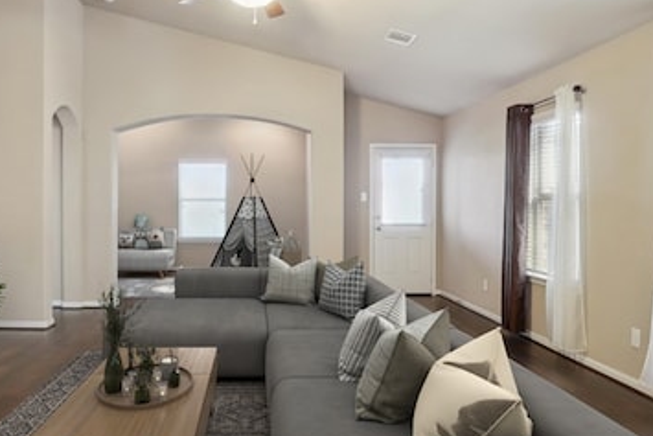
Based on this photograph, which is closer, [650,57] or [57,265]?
[650,57]

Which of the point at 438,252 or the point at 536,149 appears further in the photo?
the point at 438,252

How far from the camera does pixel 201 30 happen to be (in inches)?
235

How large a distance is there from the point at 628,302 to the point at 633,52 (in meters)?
1.73

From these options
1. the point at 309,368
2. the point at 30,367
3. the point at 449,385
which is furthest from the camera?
the point at 30,367

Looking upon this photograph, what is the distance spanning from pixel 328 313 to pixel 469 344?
7.04 feet

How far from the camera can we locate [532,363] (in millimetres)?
4447

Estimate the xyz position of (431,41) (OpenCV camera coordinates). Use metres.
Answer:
(0.90, -1.58, 4.80)

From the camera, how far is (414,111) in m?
7.57

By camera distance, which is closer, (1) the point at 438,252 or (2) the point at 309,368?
(2) the point at 309,368

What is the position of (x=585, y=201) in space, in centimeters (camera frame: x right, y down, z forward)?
(199, -14, 444)

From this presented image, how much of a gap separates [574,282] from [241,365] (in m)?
2.75

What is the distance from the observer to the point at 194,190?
358 inches

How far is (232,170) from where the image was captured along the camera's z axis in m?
9.19

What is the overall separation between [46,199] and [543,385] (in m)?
4.74

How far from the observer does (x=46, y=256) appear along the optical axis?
193 inches

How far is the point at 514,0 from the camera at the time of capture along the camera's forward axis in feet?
12.3

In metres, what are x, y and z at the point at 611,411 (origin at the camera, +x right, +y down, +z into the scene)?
(1.70, 1.17, 3.50)

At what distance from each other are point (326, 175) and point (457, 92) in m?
1.77

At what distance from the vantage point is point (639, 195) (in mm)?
3878

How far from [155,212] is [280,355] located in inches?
270

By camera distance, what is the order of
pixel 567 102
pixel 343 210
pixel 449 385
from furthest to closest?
pixel 343 210, pixel 567 102, pixel 449 385

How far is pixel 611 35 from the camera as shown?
404cm
